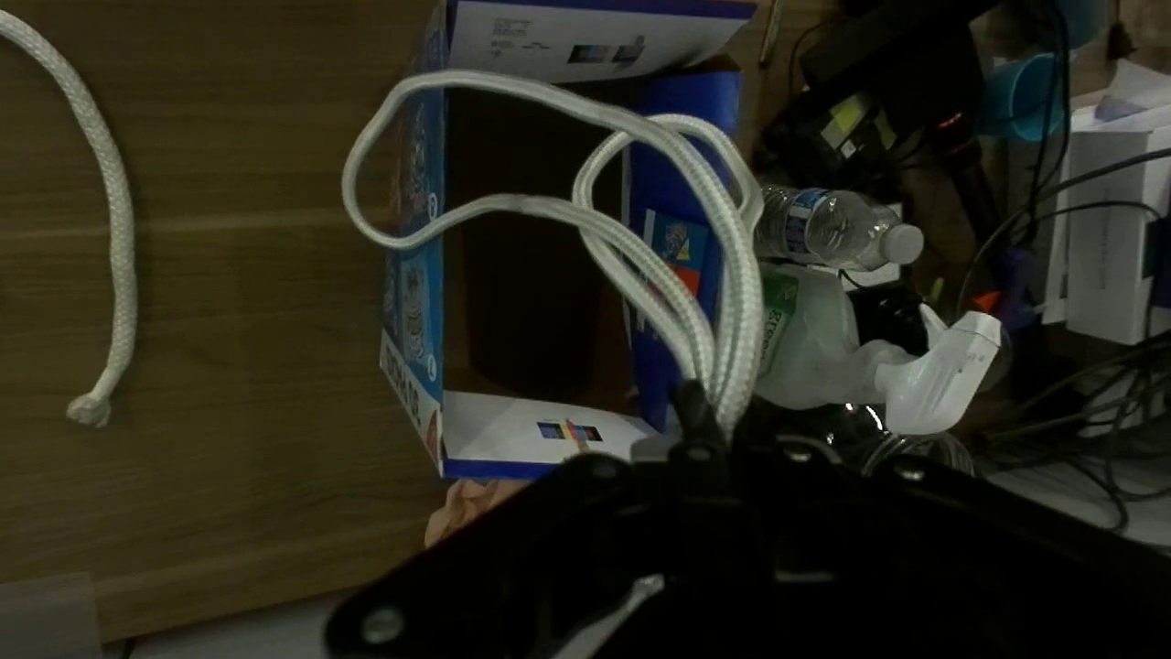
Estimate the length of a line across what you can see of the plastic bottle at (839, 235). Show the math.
Real size ≈ 5.8 cm
Edge pixels: (835, 266), (846, 191)
Size in pixels = √((846 − 835)² + (266 − 191)²) = 76 px
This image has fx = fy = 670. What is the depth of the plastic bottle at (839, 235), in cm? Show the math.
Distance from the camera = focal length × real size / size in pixels = 670 × 5.8 / 76 = 51.1 cm
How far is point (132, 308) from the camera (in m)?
0.475
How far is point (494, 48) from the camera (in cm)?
33.5
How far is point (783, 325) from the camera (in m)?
0.558
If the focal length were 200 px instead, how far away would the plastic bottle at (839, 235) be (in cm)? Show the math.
Distance from the camera = focal length × real size / size in pixels = 200 × 5.8 / 76 = 15.3 cm
